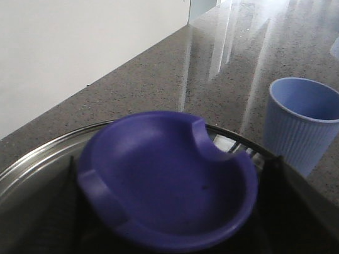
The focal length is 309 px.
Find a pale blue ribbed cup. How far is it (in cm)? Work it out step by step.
Position in the image: (305, 119)
Endpoints: (268, 98), (332, 141)
Span in the image = sqrt((332 - 268)^2 + (141 - 98)^2) = 77 px
Physical span: about 7.7 cm
Depth = focal length * physical span / span in the image = 309 * 7.7 / 77 = 30.9 cm
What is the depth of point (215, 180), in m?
0.104
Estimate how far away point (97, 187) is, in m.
0.086
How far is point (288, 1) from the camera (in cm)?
97.8
